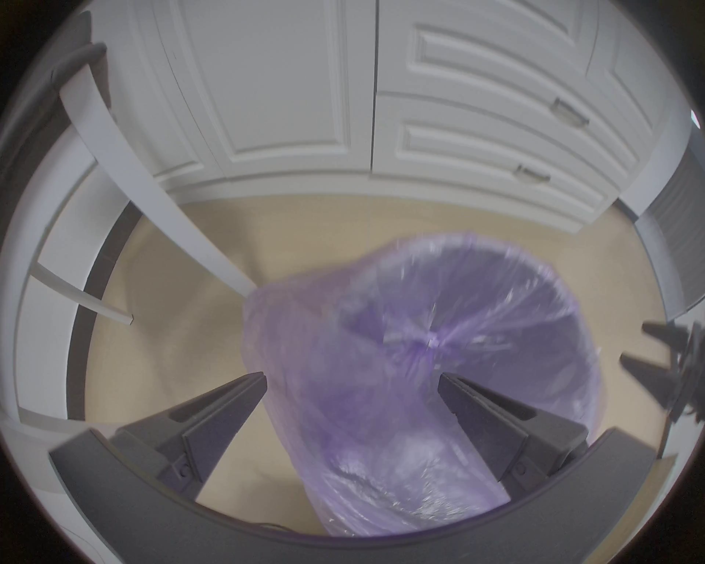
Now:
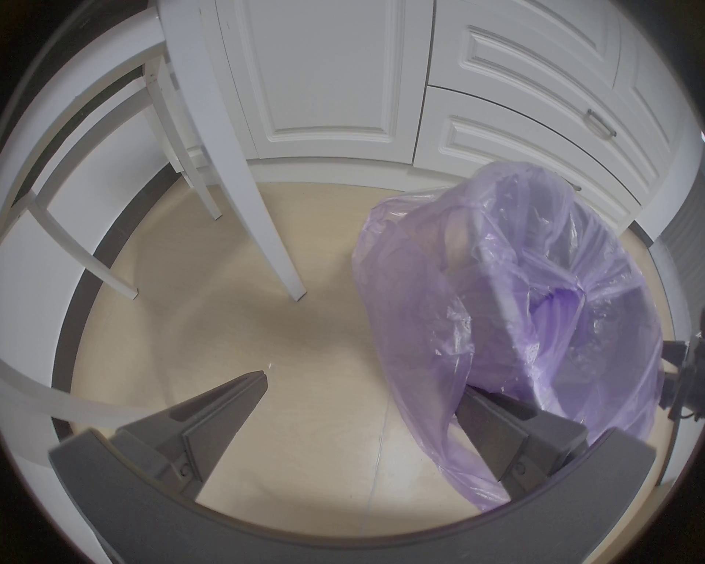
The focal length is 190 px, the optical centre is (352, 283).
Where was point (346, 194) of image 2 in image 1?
[312, 204]
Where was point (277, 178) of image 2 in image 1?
[246, 193]
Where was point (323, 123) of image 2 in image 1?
[279, 140]
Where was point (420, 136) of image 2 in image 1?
[375, 144]
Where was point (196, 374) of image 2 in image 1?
[196, 386]
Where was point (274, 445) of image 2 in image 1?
[267, 438]
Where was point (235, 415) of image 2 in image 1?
on the gripper
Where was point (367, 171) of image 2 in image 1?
[329, 180]
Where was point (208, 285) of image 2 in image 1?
[195, 306]
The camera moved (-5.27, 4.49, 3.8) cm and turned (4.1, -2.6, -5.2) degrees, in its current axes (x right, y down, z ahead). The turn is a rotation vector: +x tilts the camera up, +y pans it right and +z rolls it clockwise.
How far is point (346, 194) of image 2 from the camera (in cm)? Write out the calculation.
Same point in image 1: (312, 204)
Lens distortion: small
Corrected for the turn = (312, 204) rotated by (-4.1, 2.6, 5.2) degrees = (328, 217)
Disparity in y = 217 - 194 = 23 px
Pixels from centre = 217 - 283 = -66 px
Depth = (focal length * move down - pixels from centre * move ahead) / disparity = (190 * 4.49 - (-66) * 3.8) / 23 = (853.1 - (-250.8)) / 23 = 1103.9 / 23 = 48.0 cm
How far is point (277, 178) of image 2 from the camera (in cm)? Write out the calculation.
Same point in image 1: (246, 193)
Lens distortion: too large to triangulate
Estimated depth ≈ 49.7 cm
